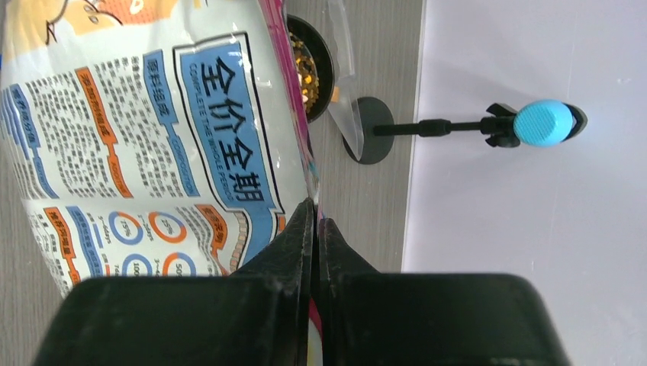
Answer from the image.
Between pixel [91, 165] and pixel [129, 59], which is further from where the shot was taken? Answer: pixel [91, 165]
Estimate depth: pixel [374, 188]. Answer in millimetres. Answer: around 572 millimeters
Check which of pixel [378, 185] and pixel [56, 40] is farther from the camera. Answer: pixel [378, 185]
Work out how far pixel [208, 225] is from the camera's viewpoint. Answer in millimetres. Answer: around 183 millimeters
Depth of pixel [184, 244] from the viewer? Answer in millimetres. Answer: around 196 millimeters
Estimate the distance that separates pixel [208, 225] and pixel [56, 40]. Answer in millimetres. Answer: around 117 millimeters
